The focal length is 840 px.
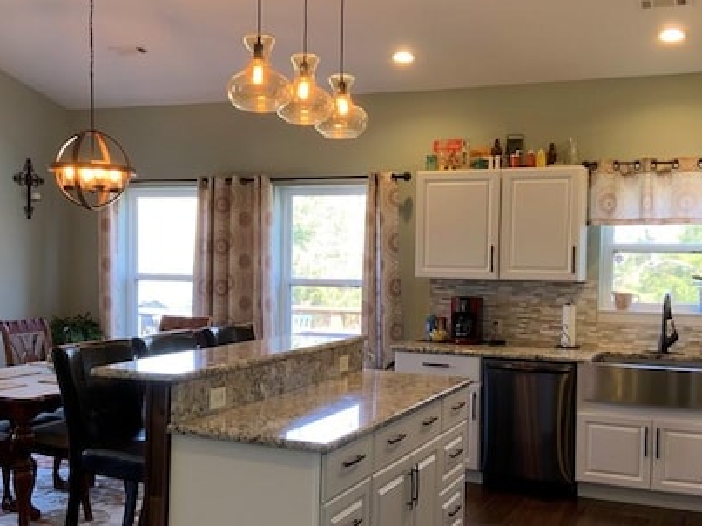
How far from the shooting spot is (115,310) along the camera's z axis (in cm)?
692

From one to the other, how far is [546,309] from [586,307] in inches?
10.2

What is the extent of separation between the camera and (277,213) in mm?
6491

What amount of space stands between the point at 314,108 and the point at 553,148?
8.09 feet

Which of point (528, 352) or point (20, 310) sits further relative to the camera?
point (20, 310)

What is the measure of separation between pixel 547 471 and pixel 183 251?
3445 millimetres

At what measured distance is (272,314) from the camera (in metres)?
6.40

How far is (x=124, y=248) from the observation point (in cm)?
702

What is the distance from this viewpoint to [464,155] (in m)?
5.73

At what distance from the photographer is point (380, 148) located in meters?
6.10

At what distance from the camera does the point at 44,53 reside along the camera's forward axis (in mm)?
6134

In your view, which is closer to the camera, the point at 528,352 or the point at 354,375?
the point at 354,375

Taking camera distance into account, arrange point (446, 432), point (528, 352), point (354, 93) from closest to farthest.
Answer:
point (446, 432) → point (528, 352) → point (354, 93)

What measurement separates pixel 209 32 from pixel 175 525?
358cm

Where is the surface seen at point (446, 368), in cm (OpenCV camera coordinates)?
(61, 67, 531)

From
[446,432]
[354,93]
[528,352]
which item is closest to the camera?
[446,432]

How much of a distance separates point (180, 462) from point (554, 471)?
9.58 feet

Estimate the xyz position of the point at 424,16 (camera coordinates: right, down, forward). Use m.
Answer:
(0.42, -1.43, 4.95)

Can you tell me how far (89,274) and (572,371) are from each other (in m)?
4.19

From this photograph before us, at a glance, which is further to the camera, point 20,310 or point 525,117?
point 20,310

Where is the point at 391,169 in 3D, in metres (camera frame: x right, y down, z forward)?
(0.29, -0.67, 6.06)

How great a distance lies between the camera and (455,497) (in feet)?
12.9

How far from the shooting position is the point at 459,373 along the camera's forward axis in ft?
17.3
